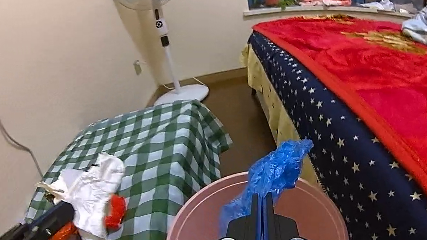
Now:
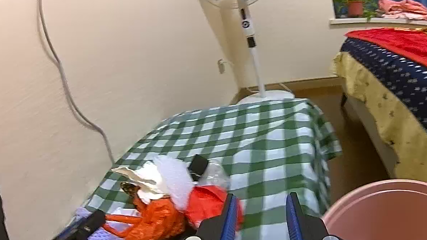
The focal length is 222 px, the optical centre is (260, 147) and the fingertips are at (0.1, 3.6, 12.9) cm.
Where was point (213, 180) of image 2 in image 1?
[106, 184]
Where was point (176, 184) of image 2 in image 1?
[76, 191]
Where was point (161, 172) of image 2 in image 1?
[66, 183]
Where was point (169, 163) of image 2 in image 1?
[73, 174]
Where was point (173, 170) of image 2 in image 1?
[75, 180]
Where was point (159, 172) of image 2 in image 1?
[65, 183]
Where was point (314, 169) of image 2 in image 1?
[188, 165]
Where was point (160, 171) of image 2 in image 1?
[66, 182]
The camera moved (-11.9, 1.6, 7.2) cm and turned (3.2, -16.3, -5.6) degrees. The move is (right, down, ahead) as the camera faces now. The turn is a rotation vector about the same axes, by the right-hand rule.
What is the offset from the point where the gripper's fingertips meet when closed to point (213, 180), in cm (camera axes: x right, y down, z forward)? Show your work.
Match in image 1: (106, 184)
Lens distortion: too large to triangulate
Depth by eye ~ 33.7 cm
Right of the camera ~ -7.3 cm
Down from the camera ~ 5.2 cm
Offset = (right, down, depth) - fingertips = (-7.3, 5.2, 33.7) - (0.1, 3.6, 12.9) = (-7.4, 1.6, 20.8) cm
Would closing now pinch that exact spot? no
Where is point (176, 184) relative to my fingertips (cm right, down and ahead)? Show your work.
Match in image 1: (76, 191)
Lens distortion: too large to triangulate
Depth by eye ~ 27.6 cm
Right of the camera ~ -11.2 cm
Down from the camera ~ 4.9 cm
Offset = (right, down, depth) - fingertips = (-11.2, 4.9, 27.6) - (0.1, 3.6, 12.9) = (-11.3, 1.3, 14.7) cm
Would closing now pinch that exact spot? no
